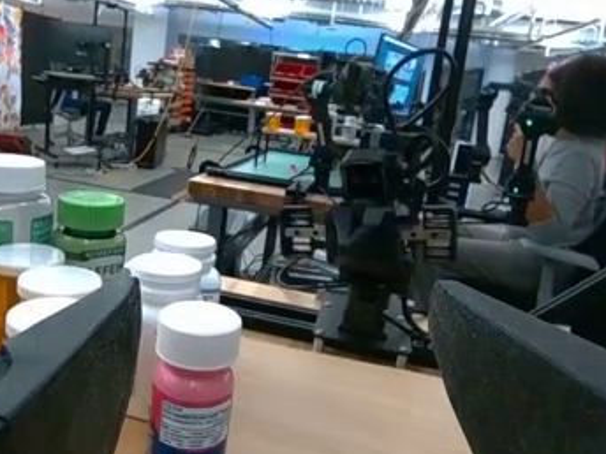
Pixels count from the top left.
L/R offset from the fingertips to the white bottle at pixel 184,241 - left 49 millimeters
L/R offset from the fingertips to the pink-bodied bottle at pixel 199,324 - left 31 millimeters
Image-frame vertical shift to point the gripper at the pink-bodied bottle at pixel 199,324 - down
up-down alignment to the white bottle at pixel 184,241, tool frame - down 87 millimeters
